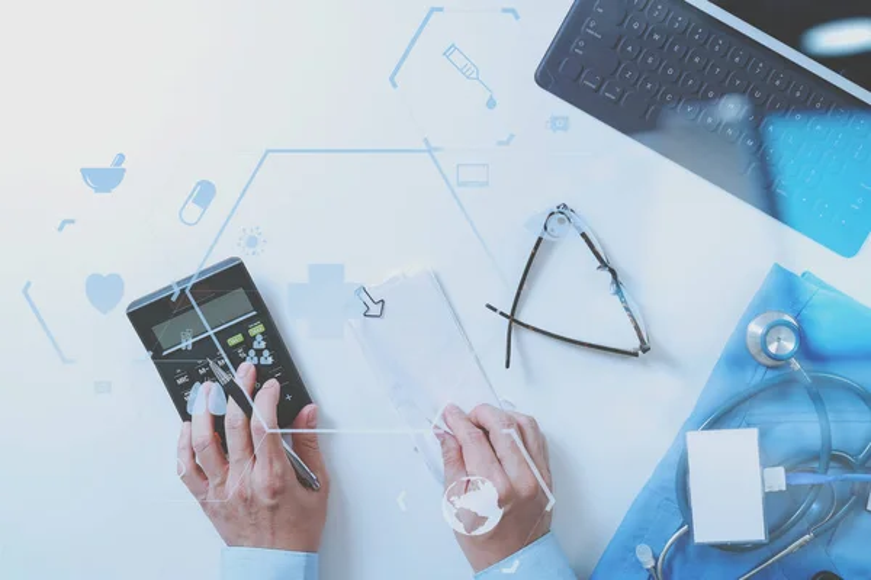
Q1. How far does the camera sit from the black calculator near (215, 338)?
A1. Approx. 38.1 inches

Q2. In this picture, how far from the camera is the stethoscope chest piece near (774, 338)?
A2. Approx. 38.1 inches

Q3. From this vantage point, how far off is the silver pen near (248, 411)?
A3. Approx. 38.0 inches

